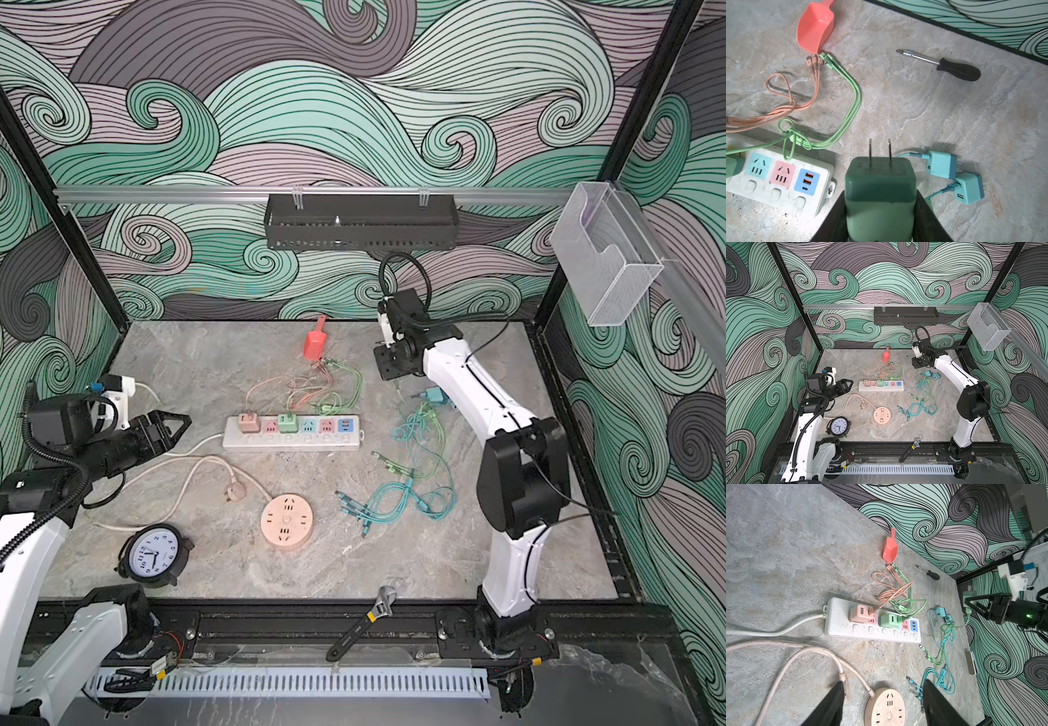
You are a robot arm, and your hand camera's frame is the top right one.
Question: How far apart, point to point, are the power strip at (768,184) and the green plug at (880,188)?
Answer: roughly 24.4 cm

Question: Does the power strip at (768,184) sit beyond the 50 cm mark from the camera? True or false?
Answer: false

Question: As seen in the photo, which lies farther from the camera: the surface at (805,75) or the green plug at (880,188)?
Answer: the surface at (805,75)

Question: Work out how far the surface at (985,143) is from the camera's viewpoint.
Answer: roughly 28.9 cm

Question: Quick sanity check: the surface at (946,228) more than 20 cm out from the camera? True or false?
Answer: true

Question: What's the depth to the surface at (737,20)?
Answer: roughly 26.2 cm

